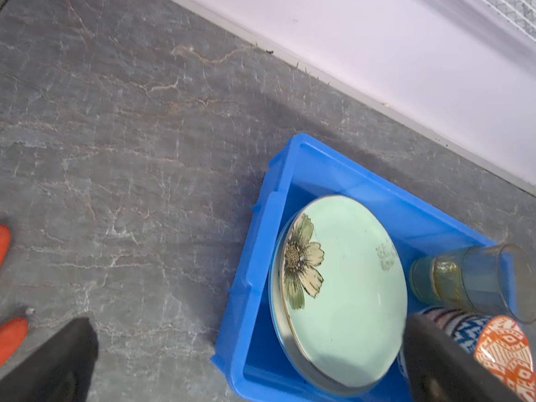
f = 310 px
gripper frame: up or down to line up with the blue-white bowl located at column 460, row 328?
The gripper should go down.
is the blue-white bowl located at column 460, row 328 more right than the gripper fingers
Yes.
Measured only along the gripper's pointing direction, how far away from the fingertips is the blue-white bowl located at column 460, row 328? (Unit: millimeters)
Close to 163 mm.
